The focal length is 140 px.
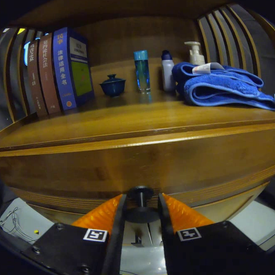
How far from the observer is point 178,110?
0.158m

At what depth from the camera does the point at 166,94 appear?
0.279 m

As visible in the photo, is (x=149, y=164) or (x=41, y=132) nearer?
(x=149, y=164)

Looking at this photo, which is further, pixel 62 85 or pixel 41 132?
pixel 62 85

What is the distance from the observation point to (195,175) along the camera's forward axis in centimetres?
12.1

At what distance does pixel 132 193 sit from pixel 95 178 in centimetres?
3.9

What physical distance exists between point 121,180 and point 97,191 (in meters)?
0.033

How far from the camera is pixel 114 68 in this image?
0.385 metres

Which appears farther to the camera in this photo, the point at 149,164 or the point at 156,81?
the point at 156,81

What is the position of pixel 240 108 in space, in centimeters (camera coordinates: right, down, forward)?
(14.9, -5.1, 15.1)

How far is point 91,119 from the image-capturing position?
0.550 ft

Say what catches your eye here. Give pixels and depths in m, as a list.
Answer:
- pump bottle (195, 53): 0.279 m
- dark blue lidded cup (113, 86): 0.315 m
- small white bottle (167, 70): 0.298 m
- folded blue towel (227, 86): 0.142 m
- countertop (123, 124): 0.133 m
- teal bottle (142, 70): 0.310 m

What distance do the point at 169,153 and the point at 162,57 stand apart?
12.51 inches

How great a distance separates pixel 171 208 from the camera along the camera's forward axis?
0.094 metres

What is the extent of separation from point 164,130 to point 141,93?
0.261 meters

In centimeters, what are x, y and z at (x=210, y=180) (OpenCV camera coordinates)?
(7.8, 5.2, 12.3)

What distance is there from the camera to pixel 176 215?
0.083 meters

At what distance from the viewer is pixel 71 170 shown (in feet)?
0.374
